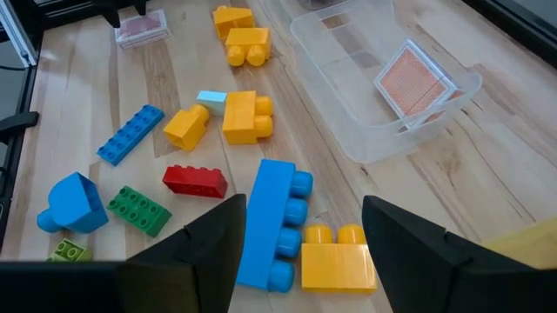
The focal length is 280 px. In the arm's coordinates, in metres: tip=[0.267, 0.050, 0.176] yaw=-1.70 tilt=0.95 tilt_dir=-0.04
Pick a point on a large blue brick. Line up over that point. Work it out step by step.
Large blue brick: pixel (74, 213)
Going straight down, the gripper lands at: (313, 281)
Offset right in the image: about -0.249 m
Offset up in the image: about 0.070 m
Image right, in the arm's axes = (cos(yaw), sin(yaw)) = (cos(-1.70), sin(-1.70)) = (-0.129, -0.992)
Image up, in the arm's axes = (-sin(yaw), cos(yaw)) = (0.992, -0.129)
Move = offset right * image right + offset up * image up = -0.249 * (-0.129, -0.992) + 0.070 * (0.992, -0.129) = (0.102, 0.238) m
Goal = tip + move = (0.267, 0.050) + (0.102, 0.238) = (0.369, 0.288) m
Distance to move = sqrt(0.102^2 + 0.238^2) = 0.259 m
Already lined up (within 0.02 m)? 0.259 >= 0.02, so no
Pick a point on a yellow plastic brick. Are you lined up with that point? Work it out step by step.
Yellow plastic brick: pixel (337, 263)
Going straight down, the gripper lands at: (313, 281)
Offset right in the image: about 0.021 m
Offset up in the image: about 0.015 m
Image right, in the arm's axes = (cos(yaw), sin(yaw)) = (cos(-1.70), sin(-1.70)) = (-0.129, -0.992)
Image up, in the arm's axes = (-sin(yaw), cos(yaw)) = (0.992, -0.129)
Move = offset right * image right + offset up * image up = 0.021 * (-0.129, -0.992) + 0.015 * (0.992, -0.129) = (0.012, -0.023) m
Goal = tip + move = (0.267, 0.050) + (0.012, -0.023) = (0.279, 0.027) m
Distance to move = sqrt(0.012^2 + (-0.023)^2) = 0.026 m
Lined up (within 0.02 m)? 0.026 >= 0.02, so no
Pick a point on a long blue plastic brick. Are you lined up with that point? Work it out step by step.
Long blue plastic brick: pixel (124, 140)
Going straight down, the gripper lands at: (313, 281)
Offset right in the image: about -0.237 m
Offset up in the image: about 0.180 m
Image right, in the arm's axes = (cos(yaw), sin(yaw)) = (cos(-1.70), sin(-1.70)) = (-0.129, -0.992)
Image up, in the arm's axes = (-sin(yaw), cos(yaw)) = (0.992, -0.129)
Move = offset right * image right + offset up * image up = -0.237 * (-0.129, -0.992) + 0.180 * (0.992, -0.129) = (0.209, 0.212) m
Goal = tip + move = (0.267, 0.050) + (0.209, 0.212) = (0.476, 0.262) m
Distance to move = sqrt(0.209^2 + 0.212^2) = 0.298 m
Lined up (within 0.02 m)? 0.298 >= 0.02, so no
